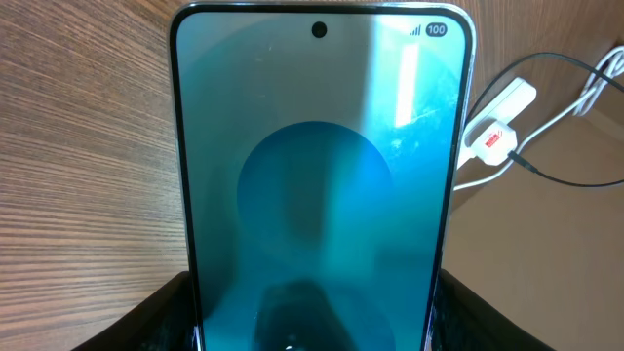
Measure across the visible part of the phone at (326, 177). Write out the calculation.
Physical size ≈ 6.9 cm
Edge pixels: (180, 177), (452, 177)
Size in pixels = 452 - 180 = 272 px
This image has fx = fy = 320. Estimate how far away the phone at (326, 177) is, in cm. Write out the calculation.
Distance from the camera = focal length × physical size / size in pixels = 320 × 6.9 / 272 = 8.1 cm
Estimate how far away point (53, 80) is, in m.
0.130
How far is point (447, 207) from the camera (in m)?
0.082
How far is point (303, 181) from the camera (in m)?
0.081
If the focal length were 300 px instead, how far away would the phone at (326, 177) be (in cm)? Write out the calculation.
Distance from the camera = focal length × physical size / size in pixels = 300 × 6.9 / 272 = 7.6 cm
